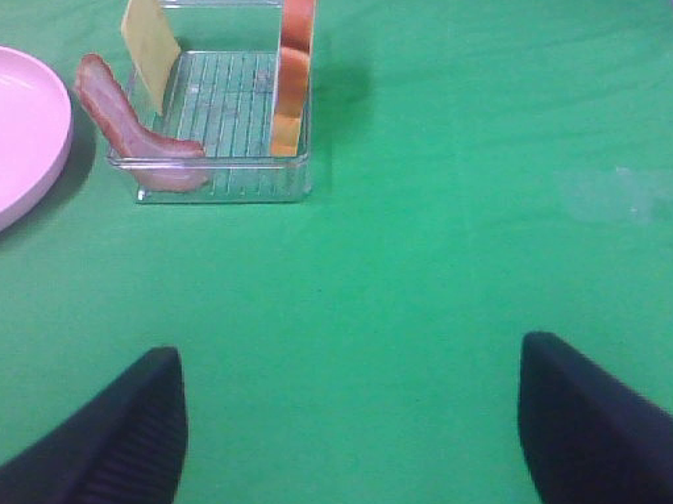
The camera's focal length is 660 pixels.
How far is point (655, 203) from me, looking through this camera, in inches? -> I'd say 18.1 in.
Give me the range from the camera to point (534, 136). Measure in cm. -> Maybe 49.9 cm.
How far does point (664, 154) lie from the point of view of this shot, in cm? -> Point (664, 154) sits about 48.7 cm away.
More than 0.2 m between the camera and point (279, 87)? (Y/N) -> Y
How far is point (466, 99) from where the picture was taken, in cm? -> Roughly 52.3 cm.
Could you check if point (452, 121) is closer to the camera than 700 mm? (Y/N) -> Y
